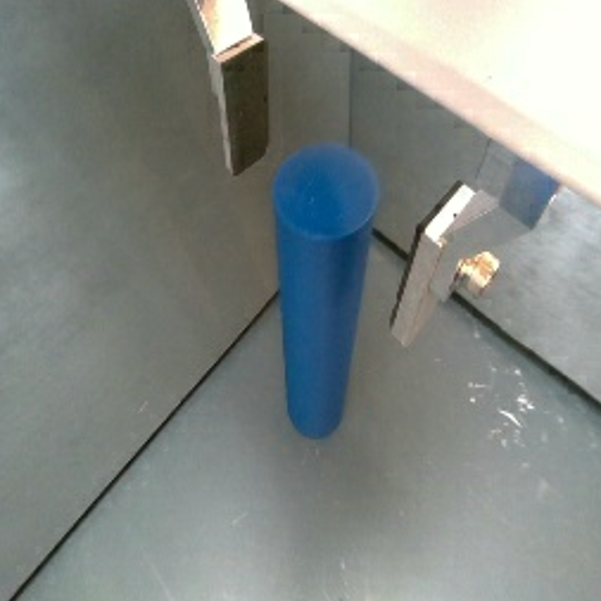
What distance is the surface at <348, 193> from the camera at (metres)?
Maybe 0.142m.
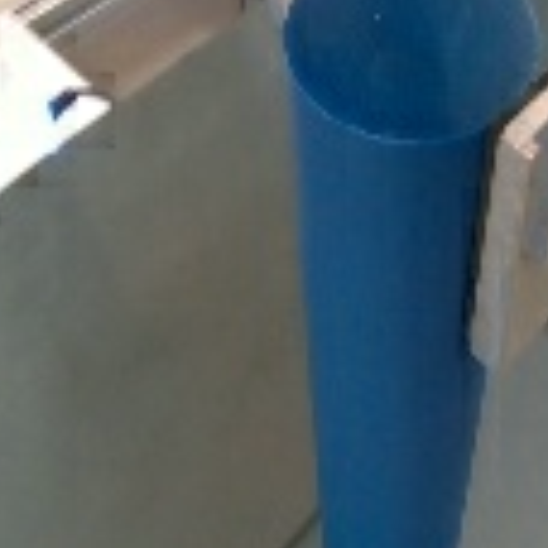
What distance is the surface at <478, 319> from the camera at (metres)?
Maybe 0.137m.
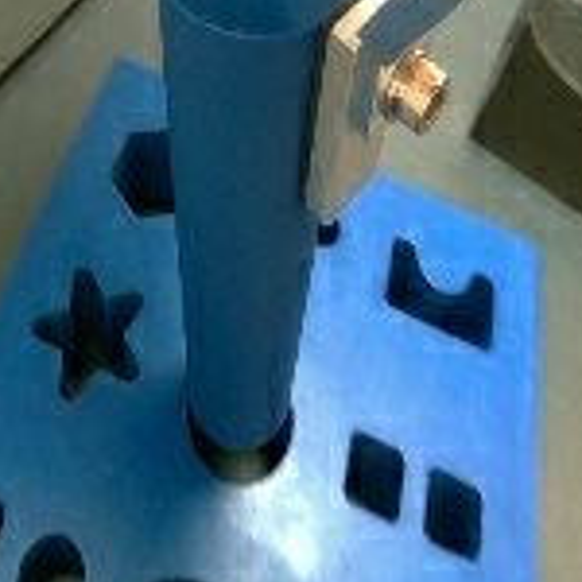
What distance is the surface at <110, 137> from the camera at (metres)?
Maybe 0.286m.
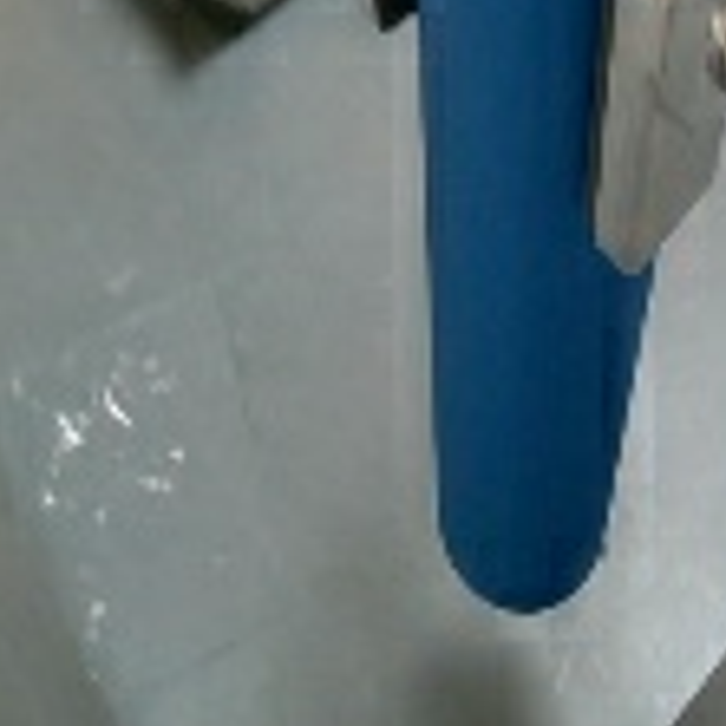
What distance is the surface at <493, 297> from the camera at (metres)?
Maybe 0.156m.
